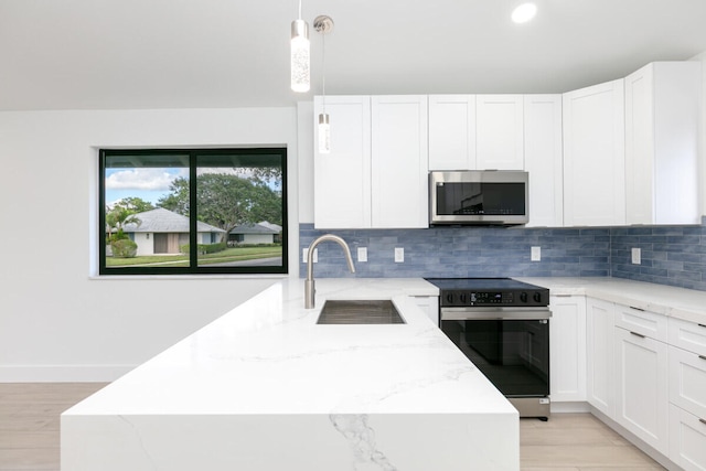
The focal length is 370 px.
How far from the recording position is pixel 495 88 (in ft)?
9.64

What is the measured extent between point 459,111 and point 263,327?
222 cm

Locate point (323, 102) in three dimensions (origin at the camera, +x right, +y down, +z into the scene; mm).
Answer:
(-213, -972, 2715)

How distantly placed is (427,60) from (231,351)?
2.20m

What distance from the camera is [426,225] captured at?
2836 mm

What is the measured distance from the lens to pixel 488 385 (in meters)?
0.82

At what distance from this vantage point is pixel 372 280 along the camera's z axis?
9.93ft

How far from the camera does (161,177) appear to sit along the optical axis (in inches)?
138

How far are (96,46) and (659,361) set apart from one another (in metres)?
3.68

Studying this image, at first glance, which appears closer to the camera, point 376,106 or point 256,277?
point 376,106

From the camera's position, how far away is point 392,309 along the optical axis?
6.70ft

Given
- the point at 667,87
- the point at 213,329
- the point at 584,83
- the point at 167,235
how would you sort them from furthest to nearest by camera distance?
the point at 167,235, the point at 584,83, the point at 667,87, the point at 213,329

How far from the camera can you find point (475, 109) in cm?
278

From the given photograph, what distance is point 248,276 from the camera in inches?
131

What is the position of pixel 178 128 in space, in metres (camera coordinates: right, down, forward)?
(-1.55, -0.95, 3.30)

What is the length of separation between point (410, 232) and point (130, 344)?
2665 mm

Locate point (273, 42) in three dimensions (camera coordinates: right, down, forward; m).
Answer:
(-0.48, -1.16, 2.24)

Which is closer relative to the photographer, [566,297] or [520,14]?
[520,14]

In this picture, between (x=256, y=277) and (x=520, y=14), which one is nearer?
(x=520, y=14)

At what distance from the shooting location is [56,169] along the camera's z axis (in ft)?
10.9

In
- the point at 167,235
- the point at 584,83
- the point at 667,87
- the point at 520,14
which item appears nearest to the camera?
the point at 520,14

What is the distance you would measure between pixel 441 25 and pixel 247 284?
2482 millimetres

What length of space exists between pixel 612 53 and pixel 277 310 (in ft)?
8.58
